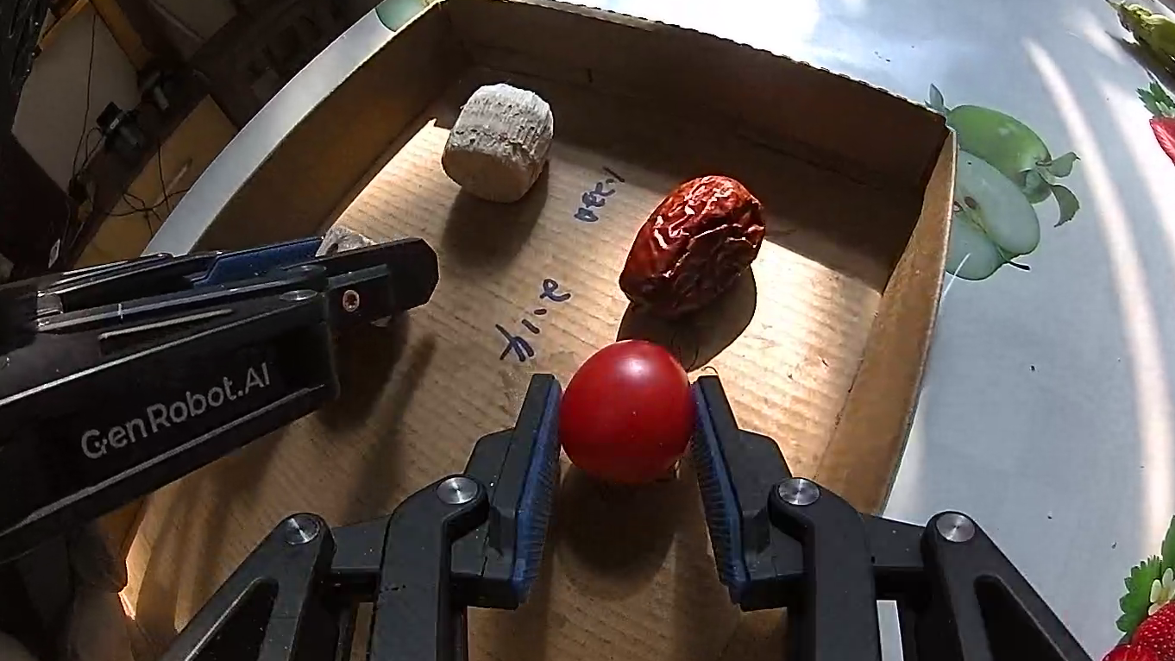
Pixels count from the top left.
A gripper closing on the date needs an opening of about 2.9 cm.
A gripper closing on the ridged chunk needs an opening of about 3.2 cm.
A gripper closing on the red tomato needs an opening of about 3.0 cm.
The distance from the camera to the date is 13.3 cm.
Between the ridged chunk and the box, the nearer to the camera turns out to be the box.
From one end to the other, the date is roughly 4.3 cm.
